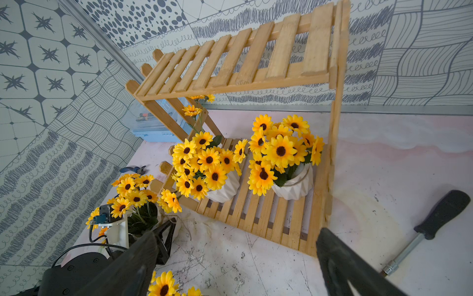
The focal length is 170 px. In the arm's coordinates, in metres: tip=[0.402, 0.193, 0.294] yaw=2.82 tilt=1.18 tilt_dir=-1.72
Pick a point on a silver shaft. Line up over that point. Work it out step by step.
Silver shaft: pixel (391, 266)
Spot straight below the gripper: (292, 274)
Error right in the picture: about 0.144 m
Error up in the picture: about 0.006 m
Picture right, in the arm's axes = (cos(yaw), sin(yaw)) = (cos(2.82), sin(2.82)) = (-0.949, 0.316)
Picture up, in the arm's axes = (-sin(yaw), cos(yaw)) = (-0.316, -0.949)
Move = error right * picture right + error up * picture up = 0.144 * (-0.949, 0.316) + 0.006 * (-0.316, -0.949) = (-0.139, 0.040) m
Target = tip + move = (0.402, 0.193) + (-0.139, 0.040) = (0.263, 0.233) m
Distance to move = sqrt((-0.139)^2 + 0.040^2) = 0.145 m
Already lined up (within 0.02 m)? 0.145 >= 0.02, so no
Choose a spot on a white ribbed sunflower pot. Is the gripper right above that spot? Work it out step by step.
White ribbed sunflower pot: pixel (220, 195)
Spot straight below the gripper: (292, 274)
Error right in the picture: about -0.121 m
Error up in the picture: about 0.128 m
Picture right, in the arm's axes = (cos(yaw), sin(yaw)) = (cos(2.82), sin(2.82)) = (-0.949, 0.316)
Picture up, in the arm's axes = (-sin(yaw), cos(yaw)) = (-0.316, -0.949)
Move = error right * picture right + error up * picture up = -0.121 * (-0.949, 0.316) + 0.128 * (-0.316, -0.949) = (0.074, -0.160) m
Target = tip + move = (0.402, 0.193) + (0.074, -0.160) = (0.476, 0.033) m
Distance to move = sqrt(0.074^2 + (-0.160)^2) = 0.176 m
Lined up (within 0.02 m)? 0.176 >= 0.02, so no
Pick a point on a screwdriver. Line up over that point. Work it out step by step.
Screwdriver: pixel (427, 231)
Spot straight below the gripper: (292, 274)
Error right in the picture: about 0.205 m
Error up in the picture: about 0.044 m
Picture right, in the arm's axes = (cos(yaw), sin(yaw)) = (cos(2.82), sin(2.82)) = (-0.949, 0.316)
Picture up, in the arm's axes = (-sin(yaw), cos(yaw)) = (-0.316, -0.949)
Move = error right * picture right + error up * picture up = 0.205 * (-0.949, 0.316) + 0.044 * (-0.316, -0.949) = (-0.208, 0.023) m
Target = tip + move = (0.402, 0.193) + (-0.208, 0.023) = (0.194, 0.216) m
Distance to move = sqrt((-0.208)^2 + 0.023^2) = 0.209 m
Already lined up (within 0.02 m)? 0.209 >= 0.02, so no
